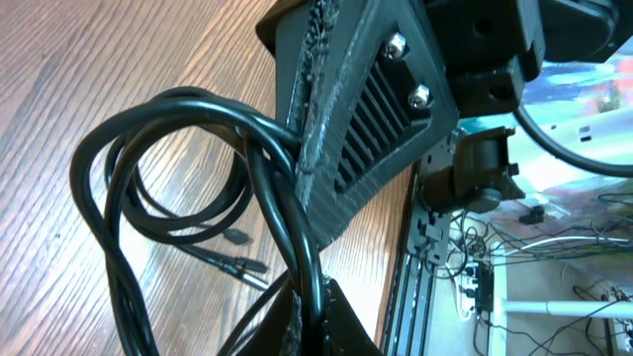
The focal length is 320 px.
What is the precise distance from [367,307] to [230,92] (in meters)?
0.334

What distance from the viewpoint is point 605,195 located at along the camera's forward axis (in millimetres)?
1218

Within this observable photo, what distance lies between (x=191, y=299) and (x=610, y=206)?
157.5cm

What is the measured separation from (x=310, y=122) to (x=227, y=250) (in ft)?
1.022

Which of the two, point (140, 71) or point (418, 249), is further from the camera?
point (418, 249)

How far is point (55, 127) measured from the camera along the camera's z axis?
33.7 centimetres

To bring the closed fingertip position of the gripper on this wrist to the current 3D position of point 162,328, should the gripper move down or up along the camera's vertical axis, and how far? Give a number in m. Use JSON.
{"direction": "down", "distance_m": 0.116}

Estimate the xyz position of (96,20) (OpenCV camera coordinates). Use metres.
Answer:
(-0.271, -0.194, 0.389)

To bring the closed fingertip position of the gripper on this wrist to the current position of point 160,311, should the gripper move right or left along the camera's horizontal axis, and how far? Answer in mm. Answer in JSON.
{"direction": "left", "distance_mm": 158}

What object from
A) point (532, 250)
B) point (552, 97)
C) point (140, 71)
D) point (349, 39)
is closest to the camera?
point (349, 39)

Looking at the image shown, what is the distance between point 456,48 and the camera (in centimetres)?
10.7

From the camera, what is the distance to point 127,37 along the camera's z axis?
1.305 ft

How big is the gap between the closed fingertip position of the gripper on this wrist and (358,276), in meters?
0.343

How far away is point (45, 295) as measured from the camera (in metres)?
0.292

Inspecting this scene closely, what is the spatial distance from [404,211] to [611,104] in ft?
2.730

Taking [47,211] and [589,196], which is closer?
[47,211]

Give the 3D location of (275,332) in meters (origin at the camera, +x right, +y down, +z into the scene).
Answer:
(-0.008, 0.030, 0.062)

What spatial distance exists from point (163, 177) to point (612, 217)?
1.654 m

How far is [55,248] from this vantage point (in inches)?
12.03

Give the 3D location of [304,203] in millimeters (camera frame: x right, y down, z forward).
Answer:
(-4, 7, 88)

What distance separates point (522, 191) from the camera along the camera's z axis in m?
0.357

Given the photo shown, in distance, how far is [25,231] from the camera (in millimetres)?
301

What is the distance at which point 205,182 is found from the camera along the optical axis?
380mm

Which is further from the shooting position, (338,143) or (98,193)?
(98,193)

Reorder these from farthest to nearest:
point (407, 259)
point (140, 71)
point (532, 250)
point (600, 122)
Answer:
point (532, 250)
point (407, 259)
point (140, 71)
point (600, 122)

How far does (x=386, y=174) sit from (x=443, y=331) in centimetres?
153.7

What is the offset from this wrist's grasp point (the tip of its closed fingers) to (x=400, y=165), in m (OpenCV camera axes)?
(0.029, -0.038, 0.014)
